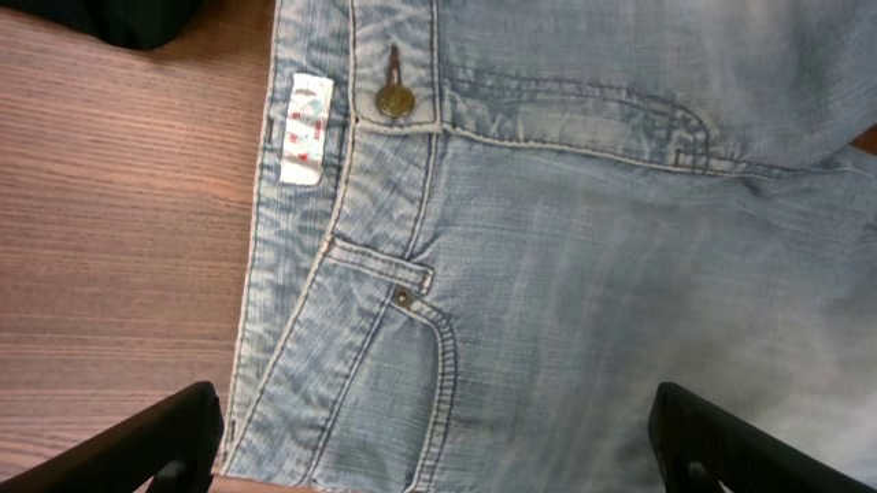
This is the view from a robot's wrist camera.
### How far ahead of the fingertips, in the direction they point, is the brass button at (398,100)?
15 centimetres

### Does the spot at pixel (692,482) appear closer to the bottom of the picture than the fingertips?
Yes

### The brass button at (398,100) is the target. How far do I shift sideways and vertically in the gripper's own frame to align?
Left by 2 centimetres, up by 4 centimetres

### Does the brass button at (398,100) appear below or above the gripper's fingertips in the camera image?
Above

